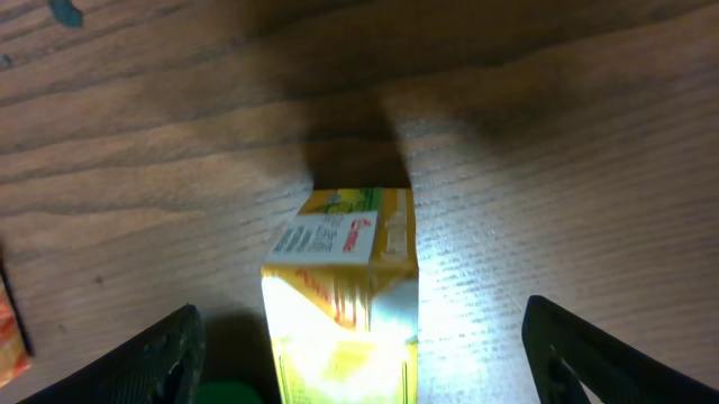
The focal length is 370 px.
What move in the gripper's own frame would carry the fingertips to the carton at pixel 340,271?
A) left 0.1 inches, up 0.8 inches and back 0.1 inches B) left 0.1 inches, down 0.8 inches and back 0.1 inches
A)

